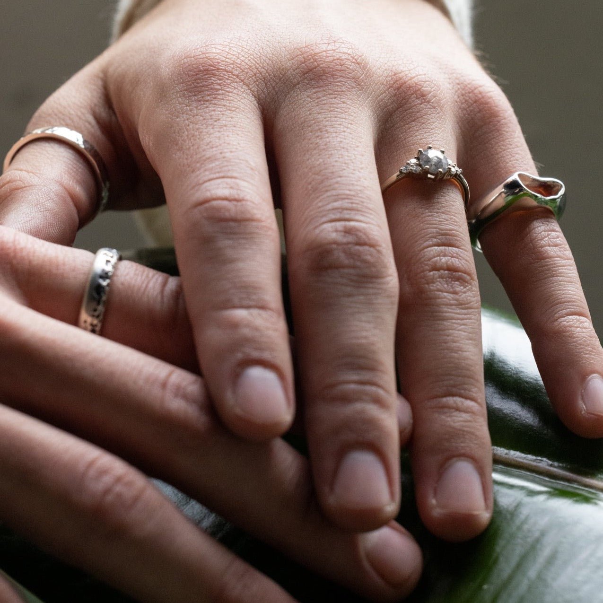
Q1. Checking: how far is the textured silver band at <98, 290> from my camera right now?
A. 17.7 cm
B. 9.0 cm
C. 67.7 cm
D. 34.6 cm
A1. A

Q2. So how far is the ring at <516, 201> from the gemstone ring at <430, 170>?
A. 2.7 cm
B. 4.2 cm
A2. A

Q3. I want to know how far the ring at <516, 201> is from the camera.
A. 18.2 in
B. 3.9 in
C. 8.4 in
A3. C

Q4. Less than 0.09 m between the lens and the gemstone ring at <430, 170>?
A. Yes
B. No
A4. B

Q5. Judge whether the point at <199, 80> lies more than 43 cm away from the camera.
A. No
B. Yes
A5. A

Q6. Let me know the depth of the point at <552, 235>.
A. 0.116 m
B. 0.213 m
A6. B

